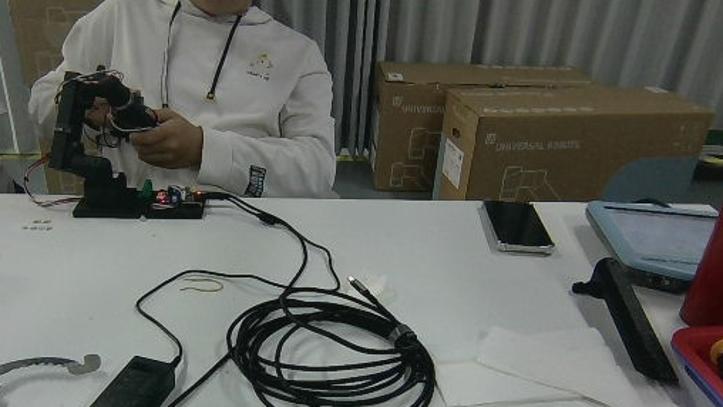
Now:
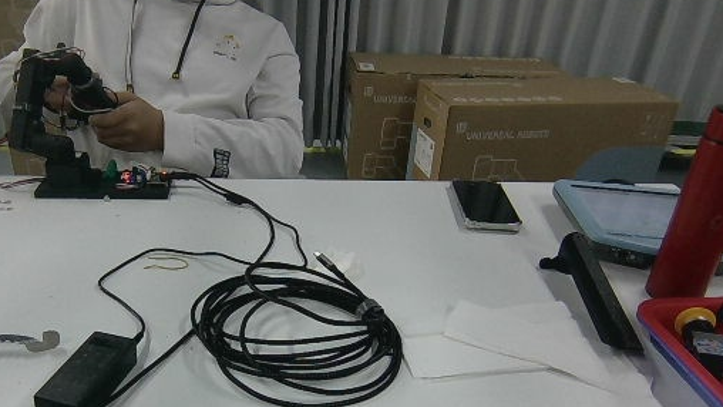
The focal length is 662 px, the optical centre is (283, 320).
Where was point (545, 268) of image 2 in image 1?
[578, 292]
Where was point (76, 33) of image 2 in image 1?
[113, 53]
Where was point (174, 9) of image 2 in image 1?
[209, 29]
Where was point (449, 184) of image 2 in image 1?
[480, 204]
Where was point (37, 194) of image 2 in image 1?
[75, 213]
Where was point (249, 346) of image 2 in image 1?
[284, 372]
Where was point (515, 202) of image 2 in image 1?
[548, 224]
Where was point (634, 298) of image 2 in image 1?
[668, 325]
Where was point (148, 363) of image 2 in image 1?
[186, 388]
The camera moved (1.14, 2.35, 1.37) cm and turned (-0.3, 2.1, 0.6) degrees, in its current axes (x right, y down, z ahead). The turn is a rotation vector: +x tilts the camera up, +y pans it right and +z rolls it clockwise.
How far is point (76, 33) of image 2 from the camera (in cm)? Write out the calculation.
Same point in image 1: (113, 53)
Lens distortion: small
Corrected for the turn = (113, 53) rotated by (0.3, -2.1, -0.6) degrees = (84, 48)
Disparity in y = 48 - 33 = 15 px
Pixels from centre = 48 - 320 = -272 px
Depth = (focal length * move down - pixels from centre * move ahead) / disparity = (662 * 2.35 - (-272) * 1.37) / 15 = (1555.7 - (-372.64)) / 15 = 1928.34 / 15 = 128.6 cm
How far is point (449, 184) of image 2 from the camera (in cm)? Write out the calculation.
Same point in image 1: (480, 204)
Lens distortion: small
Corrected for the turn = (480, 204) rotated by (0.3, -2.1, -0.6) degrees = (453, 200)
Disparity in y = 200 - 184 = 16 px
Pixels from centre = 200 - 320 = -120 px
Depth = (focal length * move down - pixels from centre * move ahead) / disparity = (662 * 2.35 - (-120) * 1.37) / 16 = (1555.7 - (-164.4)) / 16 = 1720.1 / 16 = 107.5 cm
